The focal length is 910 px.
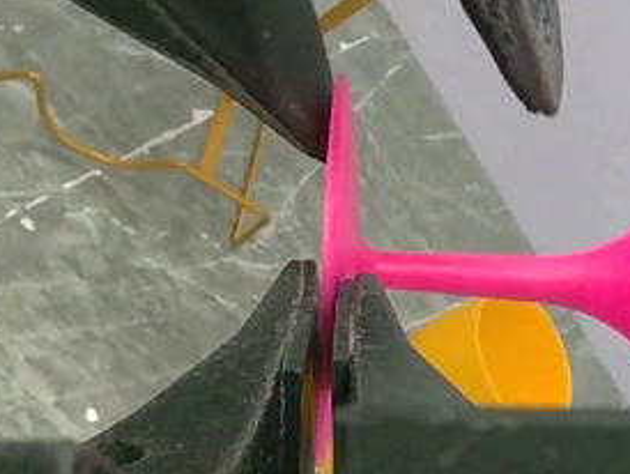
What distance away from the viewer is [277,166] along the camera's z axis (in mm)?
669

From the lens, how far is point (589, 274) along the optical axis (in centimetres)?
17.3

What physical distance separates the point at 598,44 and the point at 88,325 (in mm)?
483

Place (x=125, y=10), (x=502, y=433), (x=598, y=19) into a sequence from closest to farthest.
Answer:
(x=502, y=433) < (x=125, y=10) < (x=598, y=19)

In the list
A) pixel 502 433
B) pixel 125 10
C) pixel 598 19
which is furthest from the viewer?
pixel 598 19

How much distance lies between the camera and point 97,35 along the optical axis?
1.960 ft

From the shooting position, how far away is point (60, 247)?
1.723 feet

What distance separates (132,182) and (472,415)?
552 mm

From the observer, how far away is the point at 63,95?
0.563 meters

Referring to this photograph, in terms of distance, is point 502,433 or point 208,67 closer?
point 502,433

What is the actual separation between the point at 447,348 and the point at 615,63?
1.224 feet

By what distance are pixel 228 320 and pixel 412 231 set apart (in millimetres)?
218

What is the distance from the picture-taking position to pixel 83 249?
1.752ft

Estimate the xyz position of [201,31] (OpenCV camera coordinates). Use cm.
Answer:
(-2.1, -3.7, 16.3)

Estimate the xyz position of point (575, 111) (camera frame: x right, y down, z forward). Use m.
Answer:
(0.232, -0.111, 0.785)

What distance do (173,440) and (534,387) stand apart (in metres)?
0.478

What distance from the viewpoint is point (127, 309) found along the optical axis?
541 mm

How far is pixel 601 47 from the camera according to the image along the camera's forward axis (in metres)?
0.747

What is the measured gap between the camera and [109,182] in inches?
22.18

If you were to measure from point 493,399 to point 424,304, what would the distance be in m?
0.256

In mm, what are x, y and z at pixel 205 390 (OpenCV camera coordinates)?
(-11, 16, 95)

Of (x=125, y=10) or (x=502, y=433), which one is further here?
(x=125, y=10)
